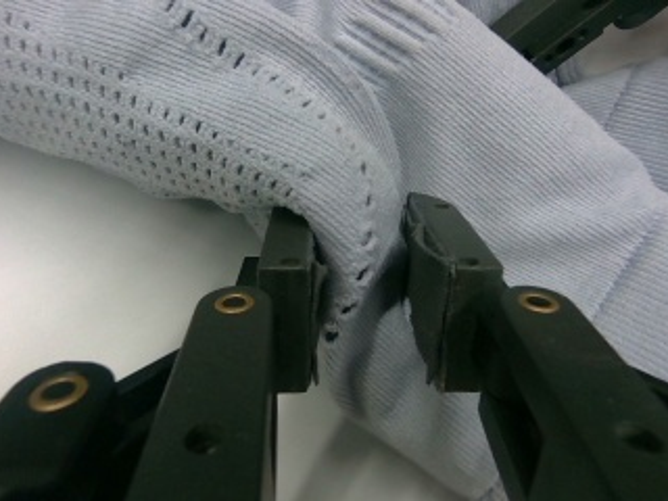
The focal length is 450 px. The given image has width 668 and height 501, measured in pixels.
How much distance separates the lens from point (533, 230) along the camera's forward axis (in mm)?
107

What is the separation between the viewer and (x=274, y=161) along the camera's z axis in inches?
3.72

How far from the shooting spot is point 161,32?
0.104 m

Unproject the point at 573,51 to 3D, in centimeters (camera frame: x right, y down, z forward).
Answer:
(7.2, -6.0, 13.6)

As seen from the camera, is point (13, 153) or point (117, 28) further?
point (13, 153)

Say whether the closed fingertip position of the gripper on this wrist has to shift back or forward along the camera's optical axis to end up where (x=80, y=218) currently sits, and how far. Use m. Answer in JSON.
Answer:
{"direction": "forward", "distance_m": 0.020}

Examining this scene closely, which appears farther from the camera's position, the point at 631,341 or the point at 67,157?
the point at 67,157

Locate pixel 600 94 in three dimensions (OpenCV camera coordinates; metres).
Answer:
(0.097, -0.057, 0.165)

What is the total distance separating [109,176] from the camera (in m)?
0.136

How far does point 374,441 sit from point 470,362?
0.041 metres

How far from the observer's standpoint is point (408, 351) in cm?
9.7

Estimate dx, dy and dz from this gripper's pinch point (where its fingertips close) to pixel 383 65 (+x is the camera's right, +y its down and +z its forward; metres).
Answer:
(0.008, -0.040, 0.003)

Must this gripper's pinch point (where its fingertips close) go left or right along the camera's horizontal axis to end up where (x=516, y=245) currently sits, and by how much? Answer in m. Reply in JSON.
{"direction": "right", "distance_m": 0.040}

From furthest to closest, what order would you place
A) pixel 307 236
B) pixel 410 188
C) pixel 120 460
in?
1. pixel 410 188
2. pixel 307 236
3. pixel 120 460

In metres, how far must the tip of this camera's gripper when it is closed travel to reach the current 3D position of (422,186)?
0.025

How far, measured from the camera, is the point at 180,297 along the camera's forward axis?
121mm

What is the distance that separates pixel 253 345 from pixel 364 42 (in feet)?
0.266

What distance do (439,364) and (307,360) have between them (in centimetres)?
2.4

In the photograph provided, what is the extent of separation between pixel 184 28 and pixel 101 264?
66 millimetres

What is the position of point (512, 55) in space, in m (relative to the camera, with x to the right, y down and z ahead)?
(0.043, -0.047, 0.109)

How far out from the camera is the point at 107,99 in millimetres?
109

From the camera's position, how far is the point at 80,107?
0.363ft

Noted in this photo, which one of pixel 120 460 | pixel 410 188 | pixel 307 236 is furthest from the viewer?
pixel 410 188

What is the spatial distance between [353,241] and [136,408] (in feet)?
0.166

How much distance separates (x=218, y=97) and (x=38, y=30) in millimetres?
52

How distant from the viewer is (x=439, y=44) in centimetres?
10.8

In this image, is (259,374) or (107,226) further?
(107,226)
